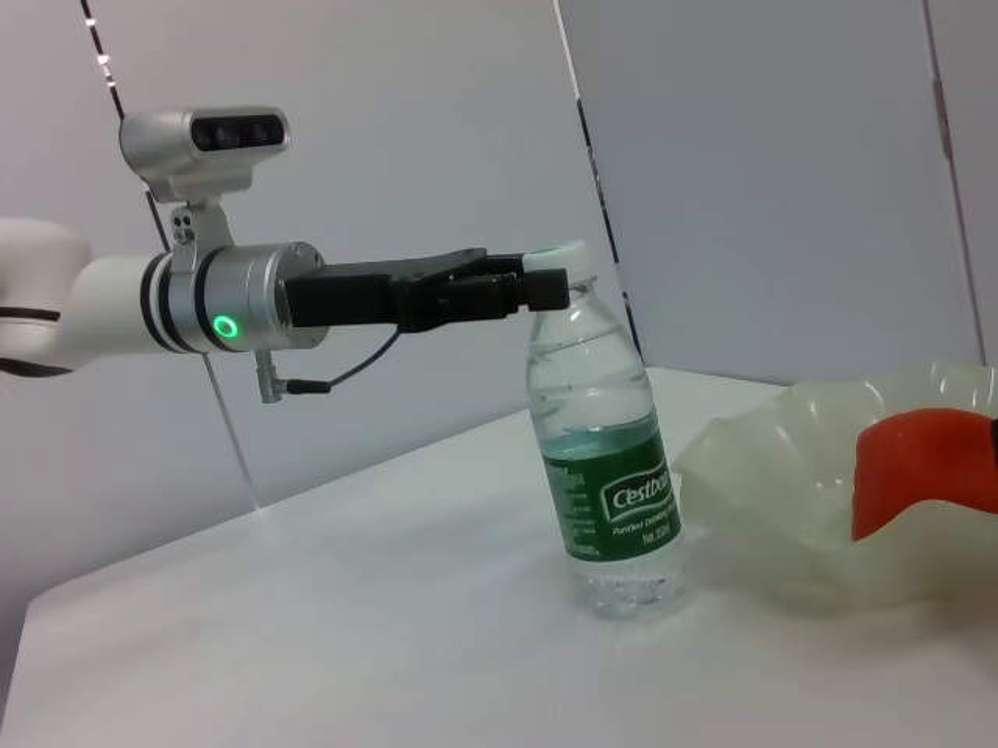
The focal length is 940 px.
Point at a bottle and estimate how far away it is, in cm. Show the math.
Location: (594, 416)
Endpoints: (552, 248), (643, 611)
Apparent size = √((643 - 552)² + (611 - 248)²) = 374 px
Physical size ≈ 18.0 cm
Distance from the camera = focal length · physical size / apparent size = 940 · 18.0 / 374 = 45.2 cm
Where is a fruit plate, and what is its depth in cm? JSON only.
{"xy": [767, 474], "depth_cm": 52.7}
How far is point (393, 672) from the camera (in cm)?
46.7
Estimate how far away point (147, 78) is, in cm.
78.6
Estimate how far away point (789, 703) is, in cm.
36.3
